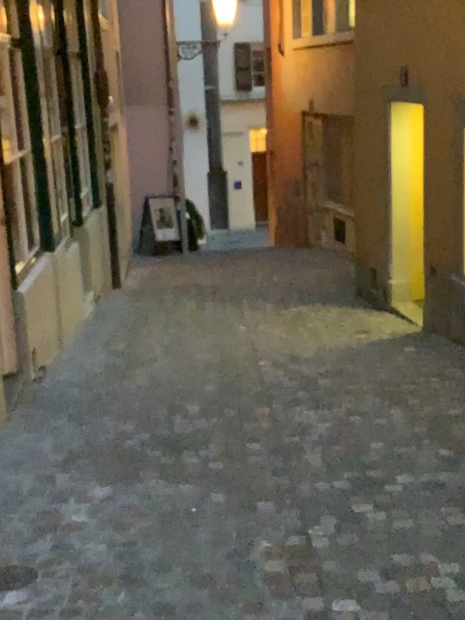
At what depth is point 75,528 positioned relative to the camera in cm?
340

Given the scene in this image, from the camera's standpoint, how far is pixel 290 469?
4056mm

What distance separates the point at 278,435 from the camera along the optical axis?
452 centimetres

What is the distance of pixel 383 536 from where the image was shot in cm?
330

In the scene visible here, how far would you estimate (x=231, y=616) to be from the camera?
2.74 metres

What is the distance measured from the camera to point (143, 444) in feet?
14.5

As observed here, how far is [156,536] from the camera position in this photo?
332 cm
